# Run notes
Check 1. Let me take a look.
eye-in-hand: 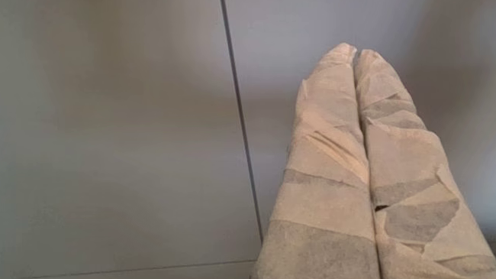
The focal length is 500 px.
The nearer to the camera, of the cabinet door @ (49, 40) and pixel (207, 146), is the cabinet door @ (49, 40).
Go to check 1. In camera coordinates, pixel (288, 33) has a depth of 53 centimetres.
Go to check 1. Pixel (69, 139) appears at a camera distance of 65 centimetres.
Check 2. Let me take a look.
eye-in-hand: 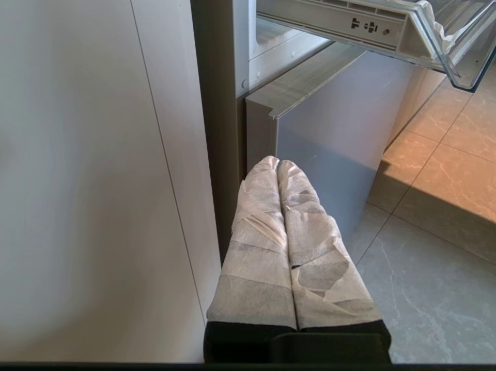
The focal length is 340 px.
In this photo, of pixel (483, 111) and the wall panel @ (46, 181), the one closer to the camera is the wall panel @ (46, 181).
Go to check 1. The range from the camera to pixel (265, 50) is 55 centimetres.
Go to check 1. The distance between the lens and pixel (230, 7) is 51 centimetres.
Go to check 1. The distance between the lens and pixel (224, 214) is 81 centimetres.
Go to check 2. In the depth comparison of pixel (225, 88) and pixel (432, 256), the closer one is pixel (225, 88).
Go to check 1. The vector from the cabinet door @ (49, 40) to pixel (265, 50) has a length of 22 centimetres.
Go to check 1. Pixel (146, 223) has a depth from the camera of 81 centimetres.
